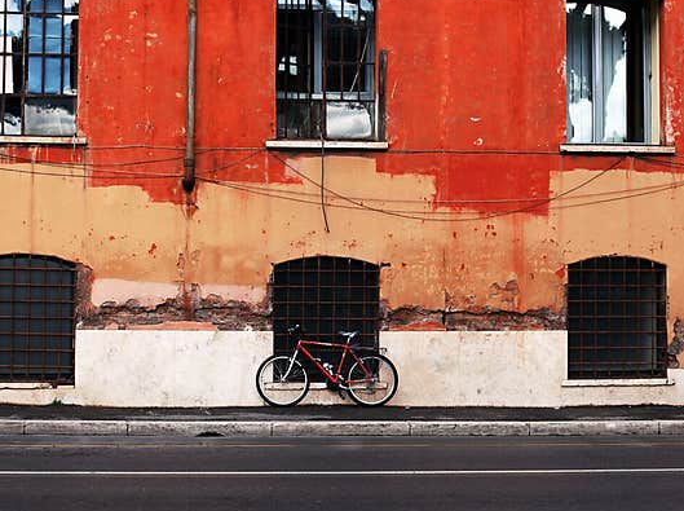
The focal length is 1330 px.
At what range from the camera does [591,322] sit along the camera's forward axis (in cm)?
1828

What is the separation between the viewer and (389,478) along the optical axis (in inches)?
428

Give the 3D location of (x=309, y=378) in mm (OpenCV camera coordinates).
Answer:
(-422, 1597, 17285)

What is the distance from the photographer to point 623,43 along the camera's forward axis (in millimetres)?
18910

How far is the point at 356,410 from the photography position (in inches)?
664

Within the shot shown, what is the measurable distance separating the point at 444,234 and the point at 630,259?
8.70 ft

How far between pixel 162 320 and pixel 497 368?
4453 millimetres

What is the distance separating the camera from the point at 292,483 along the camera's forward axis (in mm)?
10373

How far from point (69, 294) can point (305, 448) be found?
16.6 ft

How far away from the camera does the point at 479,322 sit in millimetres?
17735

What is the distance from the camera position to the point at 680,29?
60.0 ft

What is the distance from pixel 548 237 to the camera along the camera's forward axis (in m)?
18.0

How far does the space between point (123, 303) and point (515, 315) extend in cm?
520

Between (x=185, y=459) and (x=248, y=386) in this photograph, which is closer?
(x=185, y=459)

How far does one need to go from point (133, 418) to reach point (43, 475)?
493 centimetres

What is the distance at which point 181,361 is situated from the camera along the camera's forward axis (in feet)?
56.0

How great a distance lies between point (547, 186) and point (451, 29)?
2.48 m

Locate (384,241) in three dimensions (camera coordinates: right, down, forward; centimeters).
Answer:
(56, -19, 1767)

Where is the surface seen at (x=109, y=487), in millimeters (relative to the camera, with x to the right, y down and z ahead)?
(-1763, 1754, 10007)

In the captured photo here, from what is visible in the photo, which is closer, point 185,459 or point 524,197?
point 185,459

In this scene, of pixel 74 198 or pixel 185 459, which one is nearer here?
pixel 185 459
